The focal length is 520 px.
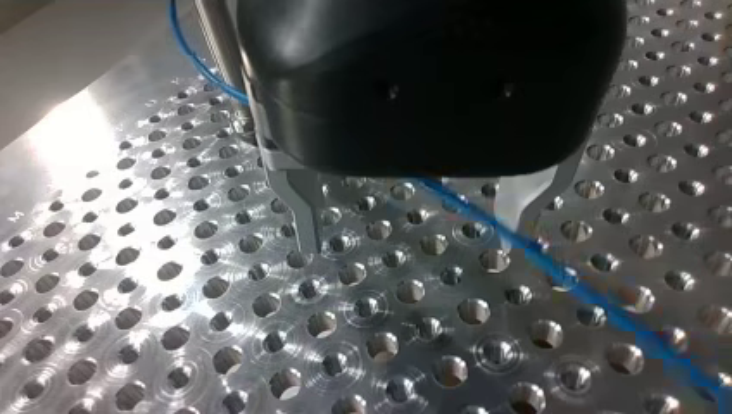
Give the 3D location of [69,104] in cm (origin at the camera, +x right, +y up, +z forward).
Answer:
(-15.4, 6.1, 26.8)

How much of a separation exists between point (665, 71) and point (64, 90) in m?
0.29

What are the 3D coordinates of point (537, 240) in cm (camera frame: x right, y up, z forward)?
(5.2, -0.5, 16.6)

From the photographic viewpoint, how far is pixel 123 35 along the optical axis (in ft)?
1.04

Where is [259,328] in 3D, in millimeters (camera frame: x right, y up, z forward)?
(-34, -32, 159)

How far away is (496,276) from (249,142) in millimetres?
122

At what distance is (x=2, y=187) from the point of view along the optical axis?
0.23m

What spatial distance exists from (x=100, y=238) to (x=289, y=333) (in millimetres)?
91

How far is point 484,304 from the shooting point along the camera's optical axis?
6.05 inches

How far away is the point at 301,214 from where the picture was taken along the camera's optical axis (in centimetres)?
15.0

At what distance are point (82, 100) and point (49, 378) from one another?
6.47 inches

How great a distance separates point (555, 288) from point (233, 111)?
0.16 metres

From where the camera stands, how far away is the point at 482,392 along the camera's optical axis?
0.445ft

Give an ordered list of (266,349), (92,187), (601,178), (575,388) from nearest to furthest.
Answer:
(575,388) < (266,349) < (601,178) < (92,187)

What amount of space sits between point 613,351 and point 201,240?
13.7 centimetres

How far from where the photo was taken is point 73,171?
0.23 metres

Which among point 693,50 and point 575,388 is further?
point 693,50

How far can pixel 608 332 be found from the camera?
0.467 ft

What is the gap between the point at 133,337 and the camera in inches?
6.45

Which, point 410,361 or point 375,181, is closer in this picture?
point 410,361

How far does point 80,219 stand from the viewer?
8.08 inches

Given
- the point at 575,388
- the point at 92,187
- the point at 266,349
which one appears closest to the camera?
the point at 575,388
